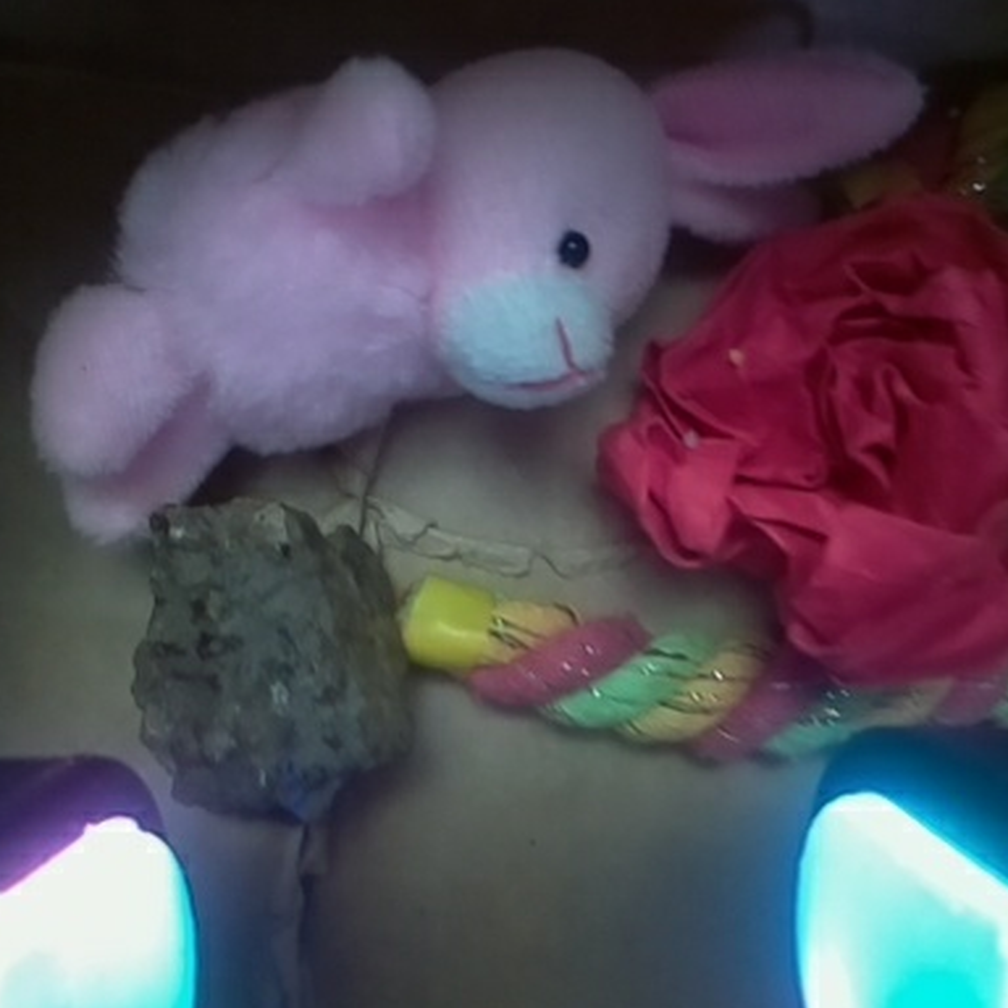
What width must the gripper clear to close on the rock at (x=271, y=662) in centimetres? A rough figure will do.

3 centimetres

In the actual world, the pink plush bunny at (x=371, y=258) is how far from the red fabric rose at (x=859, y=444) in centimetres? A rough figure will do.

6 centimetres

